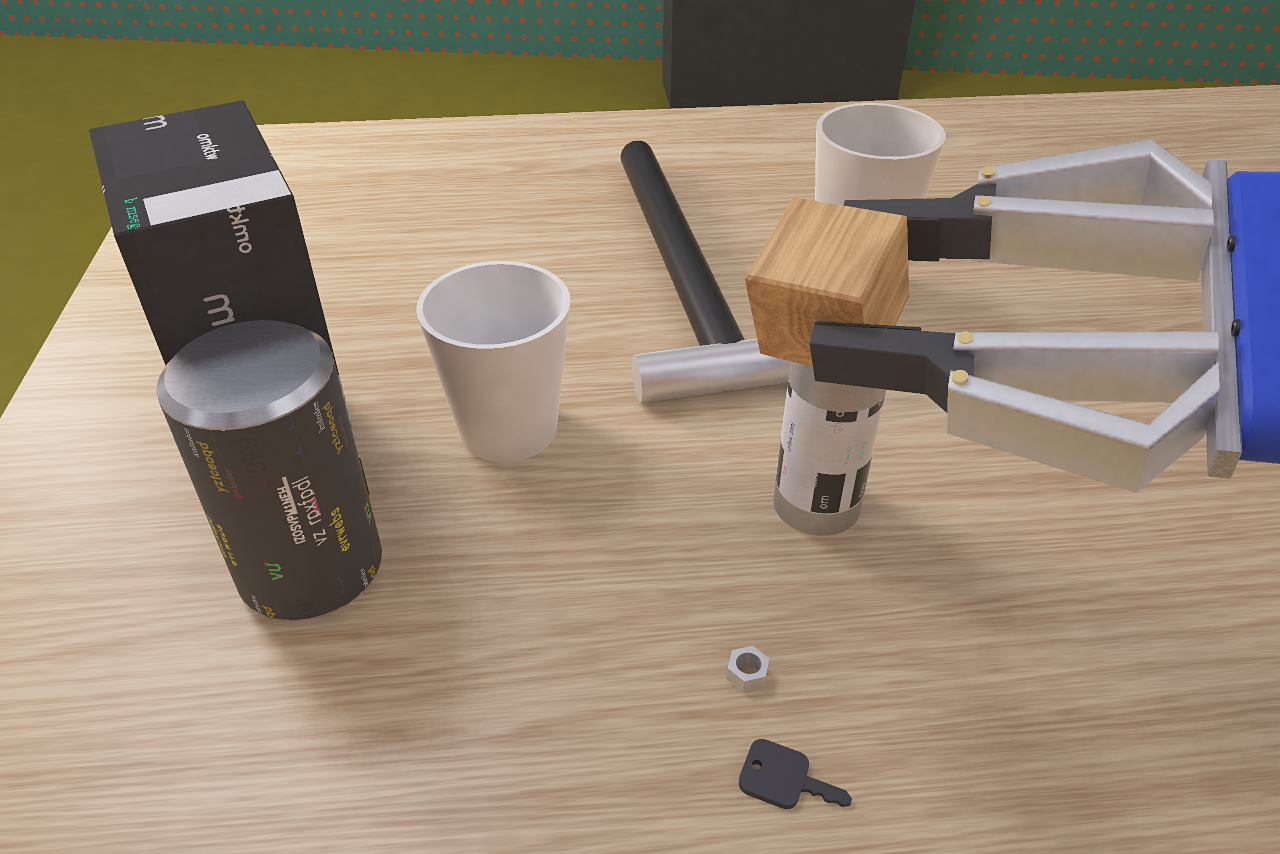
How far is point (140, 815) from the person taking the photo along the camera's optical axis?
379 millimetres

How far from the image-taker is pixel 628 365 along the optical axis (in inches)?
23.04

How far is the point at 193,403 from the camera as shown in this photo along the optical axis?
371 millimetres

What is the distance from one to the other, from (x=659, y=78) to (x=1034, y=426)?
279.9 cm

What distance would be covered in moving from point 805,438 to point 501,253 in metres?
0.307

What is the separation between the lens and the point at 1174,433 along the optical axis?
271mm

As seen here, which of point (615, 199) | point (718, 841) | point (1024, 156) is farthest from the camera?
point (1024, 156)

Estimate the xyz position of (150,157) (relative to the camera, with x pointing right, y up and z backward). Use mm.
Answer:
(-203, 112, -417)

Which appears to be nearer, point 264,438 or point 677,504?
point 264,438

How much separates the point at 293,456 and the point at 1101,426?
11.12 inches

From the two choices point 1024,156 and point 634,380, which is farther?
point 1024,156

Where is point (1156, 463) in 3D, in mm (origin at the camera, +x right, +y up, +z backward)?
(143, -10, -278)

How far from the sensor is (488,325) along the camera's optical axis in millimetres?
532

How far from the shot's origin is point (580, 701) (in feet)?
1.367

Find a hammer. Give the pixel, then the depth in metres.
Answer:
(698, 300), 0.594 metres

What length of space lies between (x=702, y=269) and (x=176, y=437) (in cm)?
33.3

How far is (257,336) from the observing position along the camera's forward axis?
0.402 meters

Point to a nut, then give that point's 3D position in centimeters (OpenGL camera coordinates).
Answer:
(748, 659), at (4.6, -9.9, -42.8)

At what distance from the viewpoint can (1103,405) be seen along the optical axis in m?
0.559
